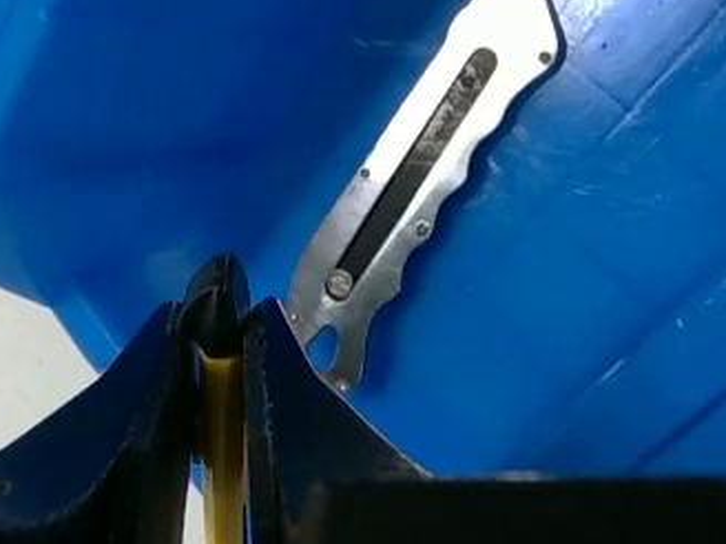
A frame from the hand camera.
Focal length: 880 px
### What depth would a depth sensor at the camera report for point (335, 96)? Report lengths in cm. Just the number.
27.1

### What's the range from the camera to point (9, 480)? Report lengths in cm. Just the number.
7.1

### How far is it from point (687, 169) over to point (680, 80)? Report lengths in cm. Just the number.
2.2

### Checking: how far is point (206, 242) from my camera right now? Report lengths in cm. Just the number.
30.3

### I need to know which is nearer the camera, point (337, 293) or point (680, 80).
point (680, 80)

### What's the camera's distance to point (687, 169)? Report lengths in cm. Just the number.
22.3

